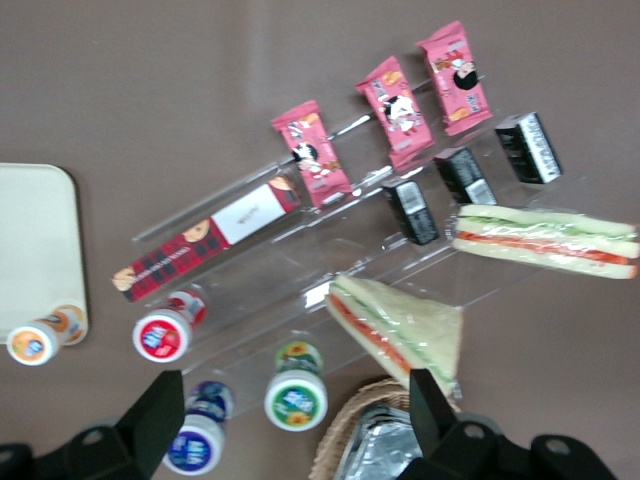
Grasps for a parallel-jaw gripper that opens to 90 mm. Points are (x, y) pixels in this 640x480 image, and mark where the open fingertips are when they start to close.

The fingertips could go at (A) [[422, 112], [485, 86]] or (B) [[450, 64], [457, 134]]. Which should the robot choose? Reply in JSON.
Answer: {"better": "A", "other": "finger_hits_object"}

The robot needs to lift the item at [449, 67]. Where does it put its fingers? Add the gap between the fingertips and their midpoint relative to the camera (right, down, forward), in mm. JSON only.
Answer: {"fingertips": [[414, 90], [476, 59]], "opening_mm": 85, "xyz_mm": [153, -209, 483]}

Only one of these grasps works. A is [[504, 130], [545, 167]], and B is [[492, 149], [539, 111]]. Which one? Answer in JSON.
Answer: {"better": "B", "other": "too_narrow"}

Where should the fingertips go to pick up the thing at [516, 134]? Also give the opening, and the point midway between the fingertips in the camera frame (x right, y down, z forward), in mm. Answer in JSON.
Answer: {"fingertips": [[499, 173], [550, 126]], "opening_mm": 74, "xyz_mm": [224, -101, 429]}

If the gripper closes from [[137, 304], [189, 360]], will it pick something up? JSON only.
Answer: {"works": true}

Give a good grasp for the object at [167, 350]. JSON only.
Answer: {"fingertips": [[142, 305], [197, 348]]}

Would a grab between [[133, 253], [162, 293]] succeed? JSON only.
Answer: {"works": false, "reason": "off_balance"}

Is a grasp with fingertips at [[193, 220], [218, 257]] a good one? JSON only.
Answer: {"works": true}

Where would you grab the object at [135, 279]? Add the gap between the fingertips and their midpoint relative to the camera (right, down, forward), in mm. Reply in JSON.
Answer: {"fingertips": [[197, 214], [225, 257]], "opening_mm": 62, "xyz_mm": [-139, -5, 473]}

